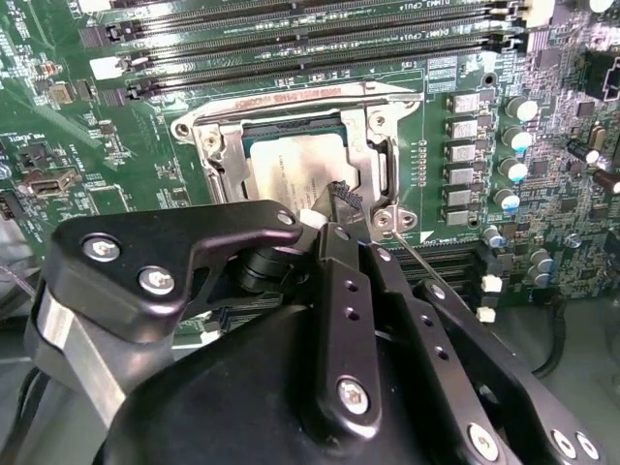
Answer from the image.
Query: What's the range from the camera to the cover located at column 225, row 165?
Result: The depth is 0.162 metres.
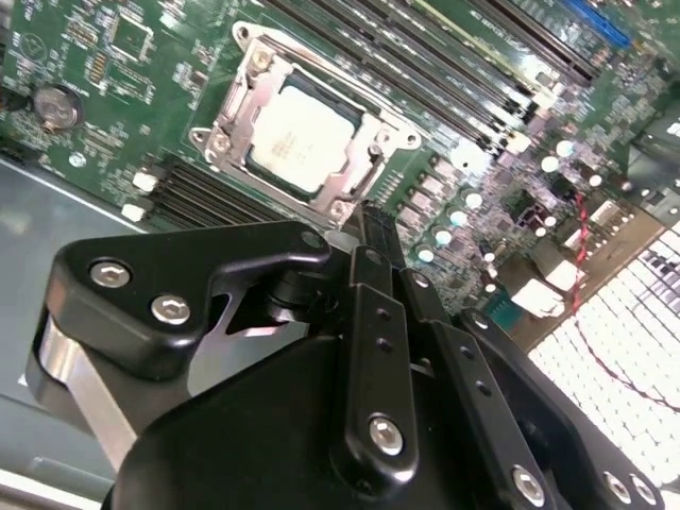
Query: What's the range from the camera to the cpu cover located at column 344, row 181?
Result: The depth is 0.218 metres.
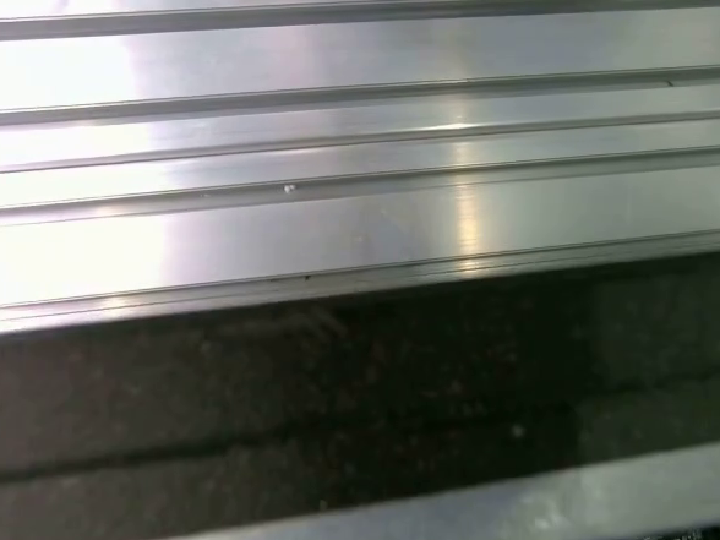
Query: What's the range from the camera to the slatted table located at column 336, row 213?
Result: The depth is 0.206 metres.
